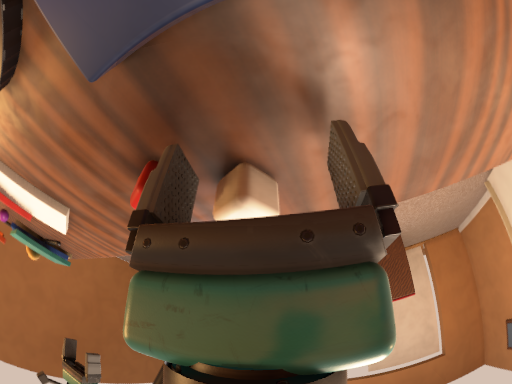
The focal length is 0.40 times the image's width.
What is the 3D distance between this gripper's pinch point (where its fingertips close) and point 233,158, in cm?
4.5

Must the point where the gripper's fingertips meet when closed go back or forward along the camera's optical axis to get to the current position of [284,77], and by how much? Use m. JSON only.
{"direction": "back", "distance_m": 0.017}

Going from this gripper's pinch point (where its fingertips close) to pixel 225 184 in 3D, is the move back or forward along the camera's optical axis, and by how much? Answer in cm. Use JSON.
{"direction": "forward", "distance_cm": 4.2}

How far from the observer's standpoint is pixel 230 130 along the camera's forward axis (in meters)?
0.15

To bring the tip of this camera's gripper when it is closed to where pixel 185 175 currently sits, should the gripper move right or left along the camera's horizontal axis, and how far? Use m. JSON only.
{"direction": "left", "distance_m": 0.047}

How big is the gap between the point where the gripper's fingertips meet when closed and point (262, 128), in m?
0.03

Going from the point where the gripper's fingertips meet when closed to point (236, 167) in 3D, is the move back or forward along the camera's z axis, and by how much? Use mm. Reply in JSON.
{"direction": "forward", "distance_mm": 41}

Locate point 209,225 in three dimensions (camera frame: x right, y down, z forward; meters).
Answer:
(-0.017, 0.012, 0.071)

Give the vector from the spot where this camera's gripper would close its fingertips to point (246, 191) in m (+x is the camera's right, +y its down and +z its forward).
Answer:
(-0.007, 0.025, 0.020)

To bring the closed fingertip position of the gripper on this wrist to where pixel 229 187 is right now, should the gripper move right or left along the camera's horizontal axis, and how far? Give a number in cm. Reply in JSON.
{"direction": "left", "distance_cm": 2.1}

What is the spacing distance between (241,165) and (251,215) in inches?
1.64

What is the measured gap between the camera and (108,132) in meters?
0.14

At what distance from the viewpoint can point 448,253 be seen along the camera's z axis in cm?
228.0

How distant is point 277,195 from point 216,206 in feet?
0.17

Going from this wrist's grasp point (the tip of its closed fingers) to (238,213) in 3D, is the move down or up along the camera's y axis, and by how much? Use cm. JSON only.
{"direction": "down", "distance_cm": 4.2}

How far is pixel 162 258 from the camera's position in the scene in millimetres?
66

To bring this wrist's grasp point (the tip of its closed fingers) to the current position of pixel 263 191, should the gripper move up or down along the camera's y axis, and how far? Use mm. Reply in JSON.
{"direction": "down", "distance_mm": 25}

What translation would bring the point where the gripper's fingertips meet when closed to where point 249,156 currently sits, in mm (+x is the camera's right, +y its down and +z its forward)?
(-6, -4, 38)

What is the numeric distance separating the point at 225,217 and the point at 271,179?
2.08 inches

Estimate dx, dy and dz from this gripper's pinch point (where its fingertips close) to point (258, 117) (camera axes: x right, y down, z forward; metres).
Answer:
(0.002, -0.027, 0.008)
